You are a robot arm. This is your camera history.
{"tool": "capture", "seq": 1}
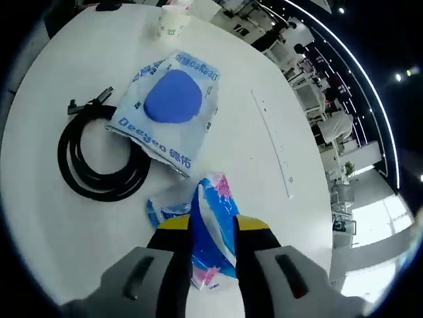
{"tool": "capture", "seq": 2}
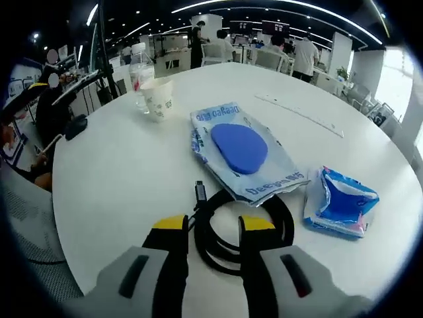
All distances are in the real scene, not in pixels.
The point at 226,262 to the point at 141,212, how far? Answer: about 111 mm
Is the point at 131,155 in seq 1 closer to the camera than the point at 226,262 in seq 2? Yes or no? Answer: no
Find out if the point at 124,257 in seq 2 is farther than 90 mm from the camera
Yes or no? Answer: no
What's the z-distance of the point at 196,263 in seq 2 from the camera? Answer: about 106 mm
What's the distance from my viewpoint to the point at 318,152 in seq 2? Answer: about 214 mm
